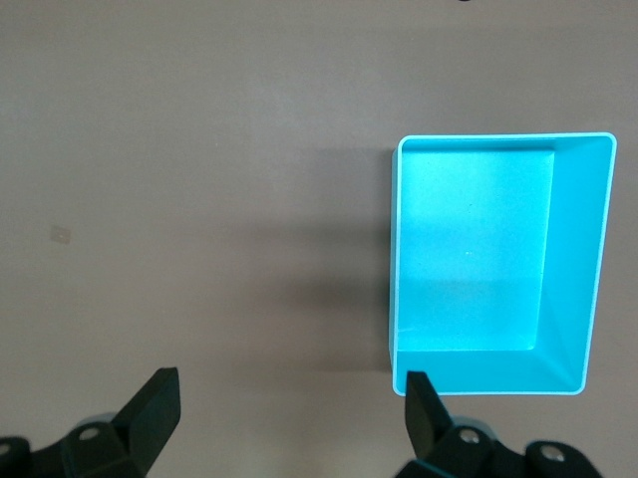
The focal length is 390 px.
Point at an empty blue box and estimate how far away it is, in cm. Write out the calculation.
Pixel: (596, 279)
Opposite edges: (391, 263), (601, 263)
Span in the image = 601 - 391 = 210 px
Real span ~ 24.2 cm
Distance from the camera = focal length * real span / span in the image = 390 * 24.2 / 210 = 44.9 cm
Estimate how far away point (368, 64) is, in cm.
50.0
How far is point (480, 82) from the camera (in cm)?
50.1
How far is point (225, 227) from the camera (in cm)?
54.9
